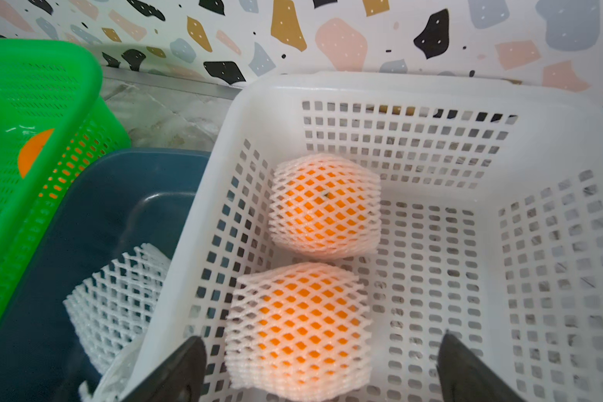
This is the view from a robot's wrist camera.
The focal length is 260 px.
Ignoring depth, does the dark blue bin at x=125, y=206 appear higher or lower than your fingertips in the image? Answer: higher
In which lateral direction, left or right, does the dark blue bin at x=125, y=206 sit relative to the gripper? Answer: left
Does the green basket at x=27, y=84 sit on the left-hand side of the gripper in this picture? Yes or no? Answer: yes
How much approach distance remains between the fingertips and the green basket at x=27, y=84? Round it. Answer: 0.25 m
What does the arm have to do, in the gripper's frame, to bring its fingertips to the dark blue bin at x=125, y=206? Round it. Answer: 0.21 m left, 0.04 m down and 0.17 m forward
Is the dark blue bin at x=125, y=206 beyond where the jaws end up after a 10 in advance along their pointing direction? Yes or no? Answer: no
